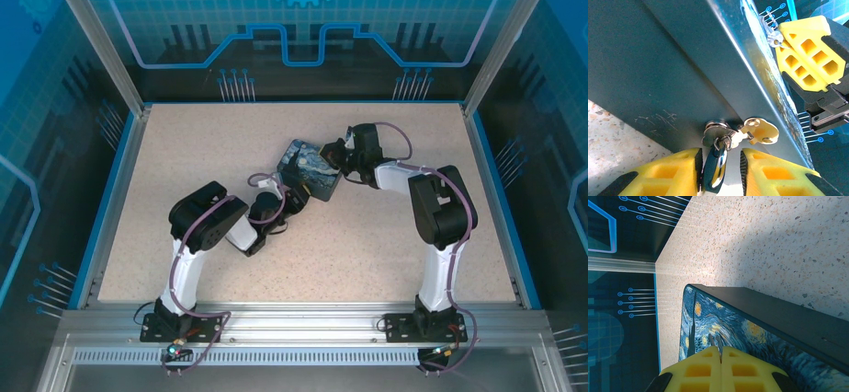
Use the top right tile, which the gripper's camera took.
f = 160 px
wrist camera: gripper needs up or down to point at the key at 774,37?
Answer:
up
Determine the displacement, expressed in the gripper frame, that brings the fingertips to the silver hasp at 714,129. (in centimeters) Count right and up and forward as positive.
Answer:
-0.3, 2.3, -0.5
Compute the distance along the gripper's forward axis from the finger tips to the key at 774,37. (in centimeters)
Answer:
7.7
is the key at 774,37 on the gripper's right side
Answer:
Yes.
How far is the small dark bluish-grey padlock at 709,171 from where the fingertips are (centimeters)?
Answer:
1.6
